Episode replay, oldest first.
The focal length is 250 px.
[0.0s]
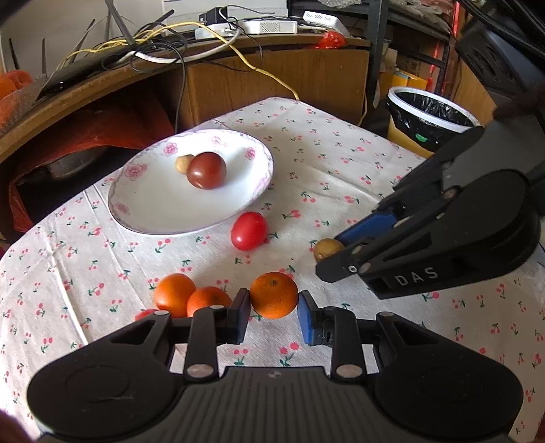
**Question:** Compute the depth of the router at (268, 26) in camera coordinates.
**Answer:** approximately 0.398 m

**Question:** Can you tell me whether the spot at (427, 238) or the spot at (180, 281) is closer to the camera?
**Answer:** the spot at (427, 238)

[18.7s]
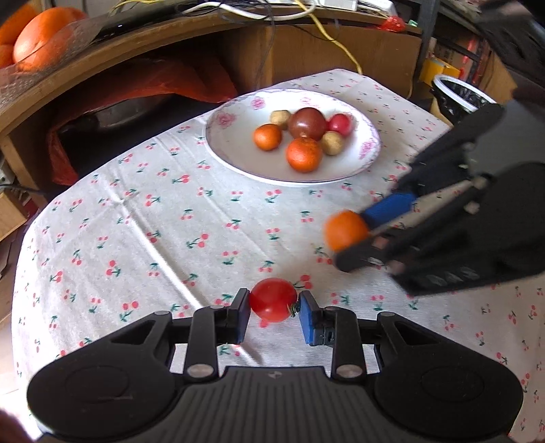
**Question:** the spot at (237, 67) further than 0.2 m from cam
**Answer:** yes

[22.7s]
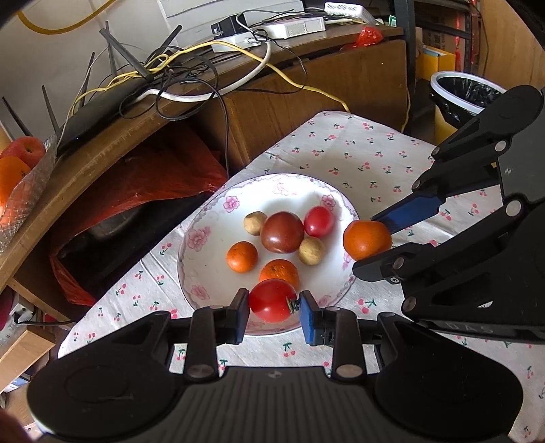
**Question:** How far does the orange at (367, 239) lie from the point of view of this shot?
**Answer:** approximately 0.139 m

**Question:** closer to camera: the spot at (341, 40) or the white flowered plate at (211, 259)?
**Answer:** the white flowered plate at (211, 259)

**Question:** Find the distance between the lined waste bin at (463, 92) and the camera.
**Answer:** approximately 0.446 m

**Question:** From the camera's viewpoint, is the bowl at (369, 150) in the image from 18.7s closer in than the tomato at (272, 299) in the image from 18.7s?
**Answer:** no

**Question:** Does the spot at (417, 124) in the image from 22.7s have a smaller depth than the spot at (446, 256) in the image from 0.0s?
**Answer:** no

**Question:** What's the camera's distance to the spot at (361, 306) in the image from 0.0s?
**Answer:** approximately 0.179 m

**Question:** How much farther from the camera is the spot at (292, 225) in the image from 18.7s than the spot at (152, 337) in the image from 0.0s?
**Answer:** 0.133 m

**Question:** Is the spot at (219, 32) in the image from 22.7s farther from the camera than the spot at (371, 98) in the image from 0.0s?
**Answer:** no

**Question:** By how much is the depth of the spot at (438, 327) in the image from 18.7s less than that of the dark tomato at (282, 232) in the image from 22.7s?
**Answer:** 0.068 m

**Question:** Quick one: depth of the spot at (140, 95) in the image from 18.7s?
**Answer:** approximately 0.274 m

